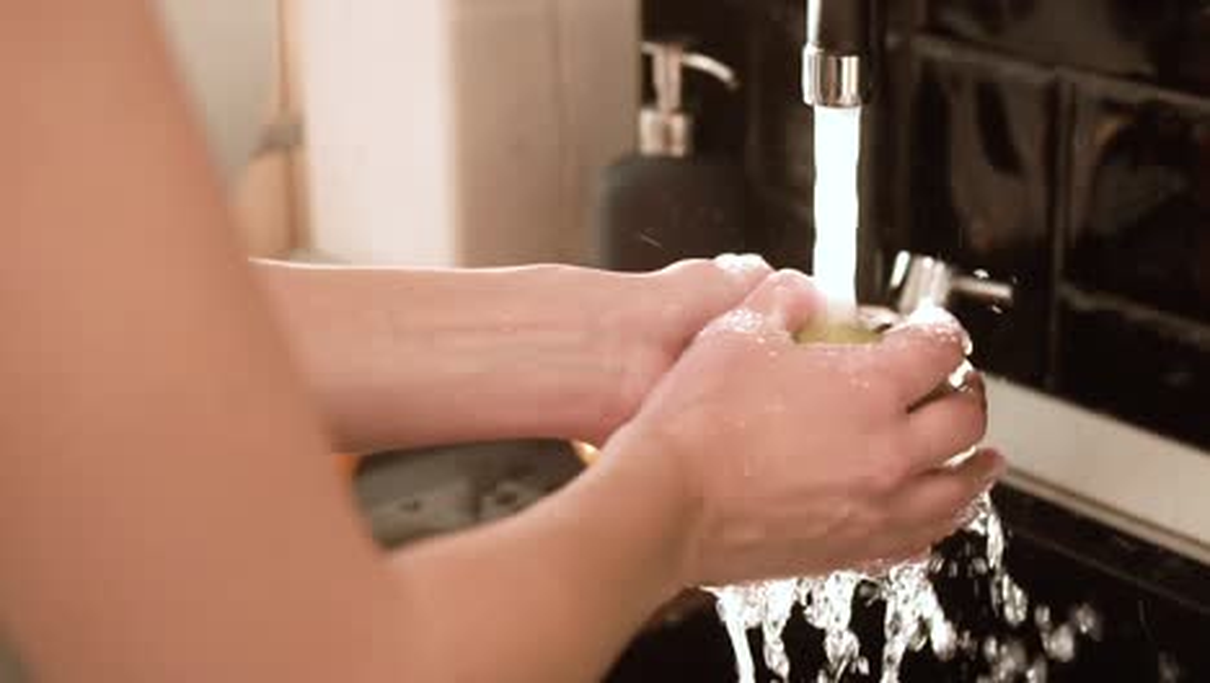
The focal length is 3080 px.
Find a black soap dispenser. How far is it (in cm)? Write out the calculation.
Pixel: (670, 182)
Edges: (658, 267), (683, 45)
Span in pixels = sqrt((683 - 658)**2 + (267 - 45)**2) = 223 px
Actual span ~ 13.0 cm
Distance from the camera = focal length * actual span / span in pixels = 3080 * 13.0 / 223 = 179.6 cm
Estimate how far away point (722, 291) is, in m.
1.50
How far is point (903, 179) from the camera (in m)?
1.66
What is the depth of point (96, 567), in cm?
107.1
